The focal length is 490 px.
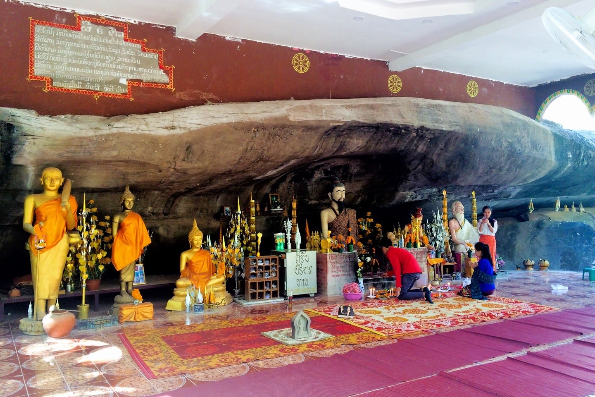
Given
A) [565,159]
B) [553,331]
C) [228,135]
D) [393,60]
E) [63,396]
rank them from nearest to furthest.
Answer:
1. [63,396]
2. [553,331]
3. [228,135]
4. [393,60]
5. [565,159]

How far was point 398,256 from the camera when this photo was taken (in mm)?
7188

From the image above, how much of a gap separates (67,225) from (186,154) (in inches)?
68.2

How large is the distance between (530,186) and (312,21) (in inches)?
268

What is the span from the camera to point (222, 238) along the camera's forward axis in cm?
758

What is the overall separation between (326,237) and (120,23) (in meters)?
4.50

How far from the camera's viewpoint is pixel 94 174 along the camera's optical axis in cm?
641

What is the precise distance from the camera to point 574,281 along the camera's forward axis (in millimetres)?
8773

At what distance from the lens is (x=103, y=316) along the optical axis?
6070mm

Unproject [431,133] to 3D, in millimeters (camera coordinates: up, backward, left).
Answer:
(1104, -8336, -2281)

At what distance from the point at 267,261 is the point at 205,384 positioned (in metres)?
3.78

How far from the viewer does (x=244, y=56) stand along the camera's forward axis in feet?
23.8

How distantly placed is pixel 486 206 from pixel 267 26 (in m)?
5.32

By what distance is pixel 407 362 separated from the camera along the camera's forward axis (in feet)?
13.9

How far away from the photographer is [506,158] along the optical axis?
9.39 meters

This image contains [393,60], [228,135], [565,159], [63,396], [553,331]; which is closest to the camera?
[63,396]

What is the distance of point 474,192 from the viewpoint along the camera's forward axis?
10.2 metres

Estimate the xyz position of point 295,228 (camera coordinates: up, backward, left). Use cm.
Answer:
(-49, -815, 4)

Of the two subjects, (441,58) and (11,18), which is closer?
(11,18)

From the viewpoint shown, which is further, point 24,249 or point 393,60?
point 393,60

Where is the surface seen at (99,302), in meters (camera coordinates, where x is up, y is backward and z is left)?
(-1.58, -7.41, 3.00)

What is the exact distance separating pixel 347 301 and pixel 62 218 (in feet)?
13.2

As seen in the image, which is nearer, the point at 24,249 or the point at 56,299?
the point at 56,299
